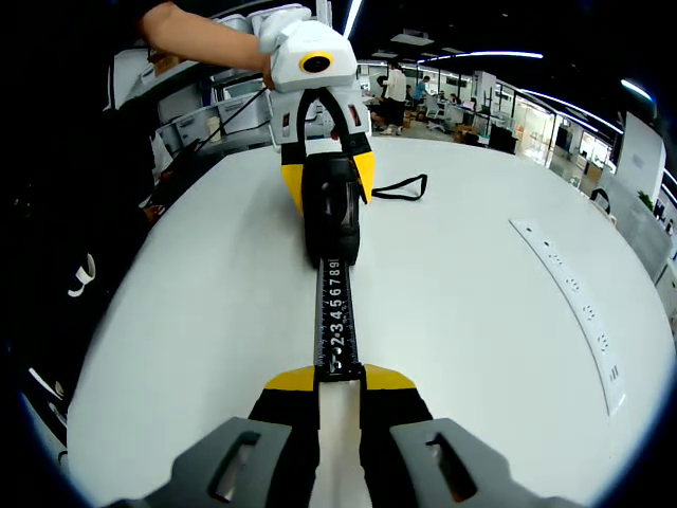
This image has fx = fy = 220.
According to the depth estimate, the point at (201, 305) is 17 centimeters from the camera.
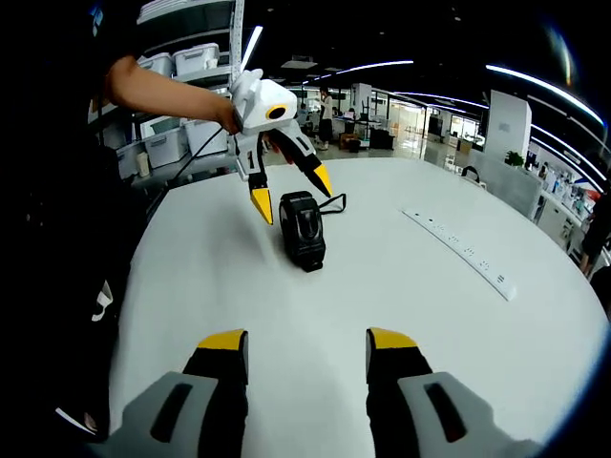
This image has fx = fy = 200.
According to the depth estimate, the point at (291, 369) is 16 centimeters from the camera.
